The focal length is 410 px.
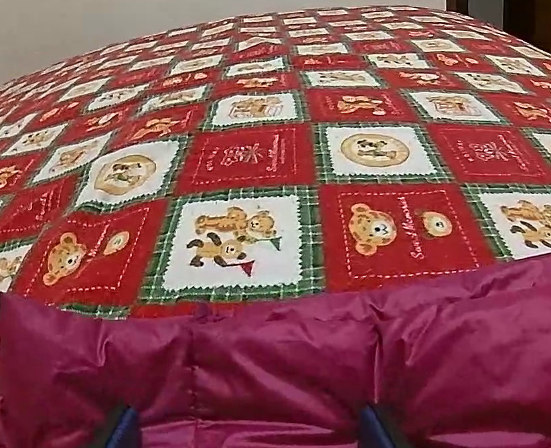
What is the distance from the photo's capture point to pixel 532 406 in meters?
0.10

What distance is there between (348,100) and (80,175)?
0.25 m

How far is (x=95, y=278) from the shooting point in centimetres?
21.8

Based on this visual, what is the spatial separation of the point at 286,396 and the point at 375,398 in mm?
28

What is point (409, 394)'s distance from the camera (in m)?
0.11

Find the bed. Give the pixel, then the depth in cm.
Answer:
(244, 157), 30.3 cm

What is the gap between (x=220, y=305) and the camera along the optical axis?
189 millimetres

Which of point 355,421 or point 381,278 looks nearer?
point 355,421

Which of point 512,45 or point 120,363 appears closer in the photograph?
point 120,363

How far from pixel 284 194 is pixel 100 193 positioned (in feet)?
0.47

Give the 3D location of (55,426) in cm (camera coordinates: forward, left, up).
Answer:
(11.3, 7.5, -6.6)

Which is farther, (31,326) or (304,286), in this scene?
(304,286)

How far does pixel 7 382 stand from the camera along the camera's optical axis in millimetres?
112

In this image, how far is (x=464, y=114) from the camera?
0.34 metres

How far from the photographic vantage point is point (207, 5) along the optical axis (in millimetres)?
1463

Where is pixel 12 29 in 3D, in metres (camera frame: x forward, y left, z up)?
(1.336, 1.055, 0.883)

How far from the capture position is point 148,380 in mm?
119

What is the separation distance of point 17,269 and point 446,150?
0.31 m
